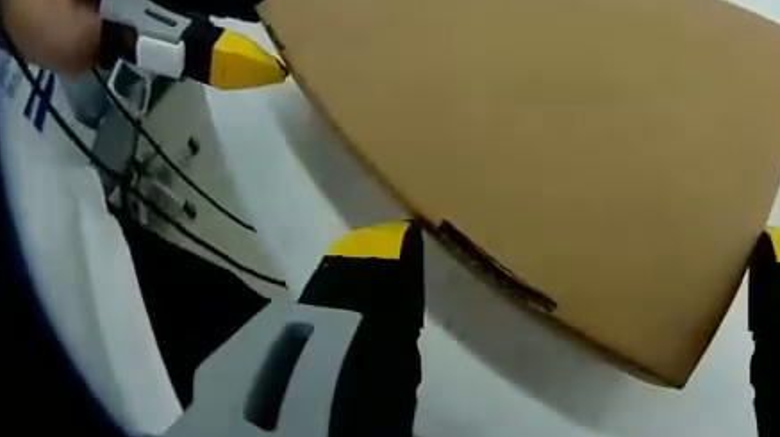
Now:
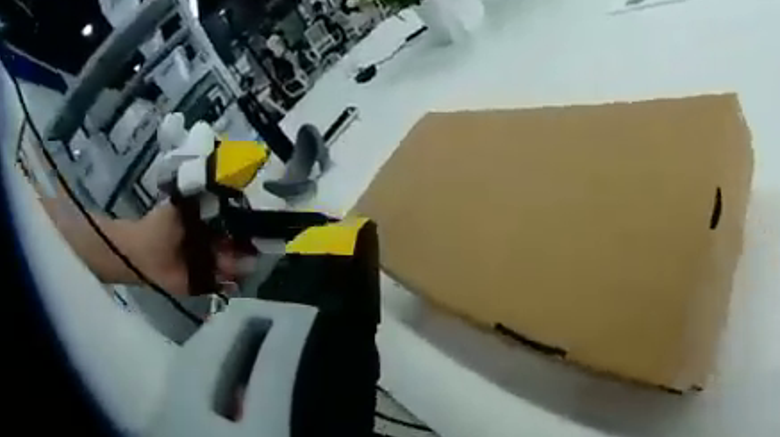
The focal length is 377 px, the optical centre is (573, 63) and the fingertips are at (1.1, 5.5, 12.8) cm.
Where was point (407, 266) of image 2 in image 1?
[326, 81]
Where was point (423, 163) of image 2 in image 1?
out of view
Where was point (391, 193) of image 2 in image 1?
out of view
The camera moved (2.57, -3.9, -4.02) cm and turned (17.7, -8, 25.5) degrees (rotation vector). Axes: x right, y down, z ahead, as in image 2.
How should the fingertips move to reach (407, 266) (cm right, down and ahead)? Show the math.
Match in image 1: (326, 81)
Lens distortion: too large to triangulate
Depth ≈ 19.2 cm
Right of the camera ≈ -10.2 cm
Down from the camera ≈ 12.6 cm
Offset = (right, down, depth) − fingertips = (-10.2, 12.6, 19.2) − (1.1, 5.5, 12.8) = (-11.3, 7.1, 6.4) cm
Would closing now pinch that exact spot? no
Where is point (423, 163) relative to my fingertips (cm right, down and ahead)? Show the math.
Match in image 1: out of view, so can't triangulate
Depth ≈ 28.7 cm
Right of the camera ≈ -12.4 cm
Down from the camera ≈ 8.3 cm
Offset = (right, down, depth) − fingertips = (-12.4, 8.3, 28.7) − (1.1, 5.5, 12.8) = (-13.5, 2.8, 15.9) cm
Would closing now pinch that exact spot? no
